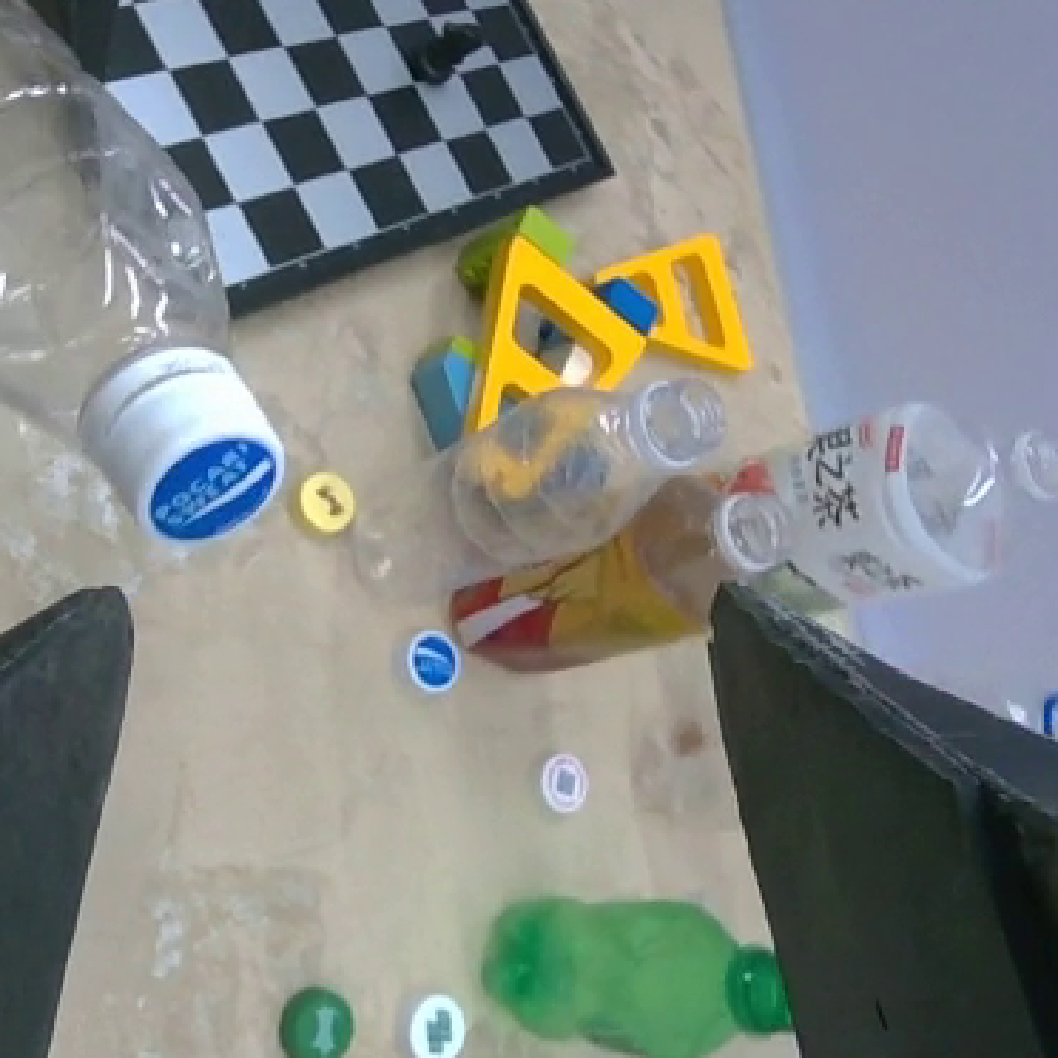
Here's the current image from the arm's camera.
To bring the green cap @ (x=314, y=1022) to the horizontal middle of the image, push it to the right.
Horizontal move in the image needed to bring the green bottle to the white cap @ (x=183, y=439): left.
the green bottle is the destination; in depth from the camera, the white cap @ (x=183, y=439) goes farther
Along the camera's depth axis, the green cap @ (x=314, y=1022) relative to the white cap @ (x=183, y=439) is farther.
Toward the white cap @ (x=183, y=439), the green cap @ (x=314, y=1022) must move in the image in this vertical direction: up.
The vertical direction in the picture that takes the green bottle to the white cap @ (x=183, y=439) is up.
